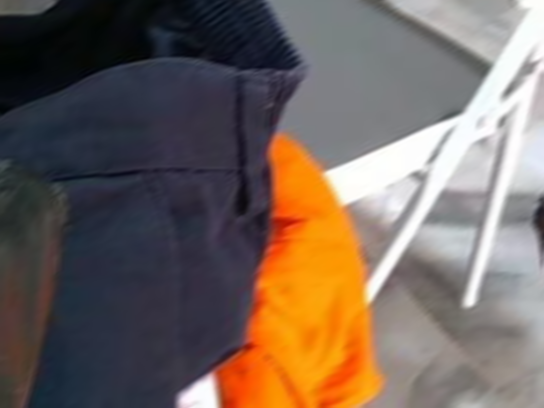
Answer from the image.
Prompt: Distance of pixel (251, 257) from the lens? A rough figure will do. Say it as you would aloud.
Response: Twenty-six centimetres.

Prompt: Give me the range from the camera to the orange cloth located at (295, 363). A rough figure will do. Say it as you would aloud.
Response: Twenty-nine centimetres.

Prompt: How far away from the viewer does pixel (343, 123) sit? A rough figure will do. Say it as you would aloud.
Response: Sixty-eight centimetres.

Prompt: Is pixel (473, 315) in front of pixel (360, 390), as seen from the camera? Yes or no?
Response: No.

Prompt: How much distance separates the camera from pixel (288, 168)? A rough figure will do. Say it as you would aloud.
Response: Thirty-two centimetres.

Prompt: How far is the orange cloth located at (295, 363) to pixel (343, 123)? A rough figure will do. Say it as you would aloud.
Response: Forty-two centimetres.

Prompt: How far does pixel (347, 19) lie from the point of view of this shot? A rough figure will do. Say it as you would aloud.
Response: Eighty-four centimetres.

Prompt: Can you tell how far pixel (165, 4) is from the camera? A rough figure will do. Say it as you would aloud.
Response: Twenty-eight centimetres.

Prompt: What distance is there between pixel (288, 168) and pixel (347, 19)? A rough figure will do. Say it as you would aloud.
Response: Fifty-six centimetres.

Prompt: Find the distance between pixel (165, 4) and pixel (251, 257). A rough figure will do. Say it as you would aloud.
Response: Ten centimetres.

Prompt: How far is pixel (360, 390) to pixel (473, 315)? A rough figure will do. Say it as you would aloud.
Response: Seventy-seven centimetres.

